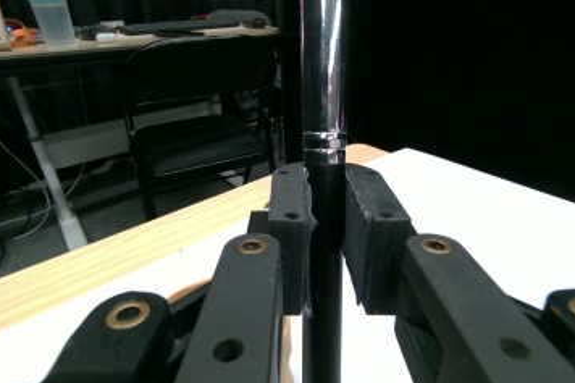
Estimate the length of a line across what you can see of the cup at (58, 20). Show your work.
Actual size ≈ 7.9 cm
Edge pixels: (39, 26), (70, 18)
Size in the image = sqrt((70 - 39)^2 + (26 - 18)^2) = 32 px
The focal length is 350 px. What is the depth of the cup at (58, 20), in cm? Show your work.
Depth = focal length * actual size / size in the image = 350 * 7.9 / 32 = 86.4 cm
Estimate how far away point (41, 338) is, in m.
0.258
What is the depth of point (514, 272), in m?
0.322
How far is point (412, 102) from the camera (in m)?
1.083
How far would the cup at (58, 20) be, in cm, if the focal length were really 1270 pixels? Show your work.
Depth = focal length * actual size / size in the image = 1270 * 7.9 / 32 = 313.5 cm
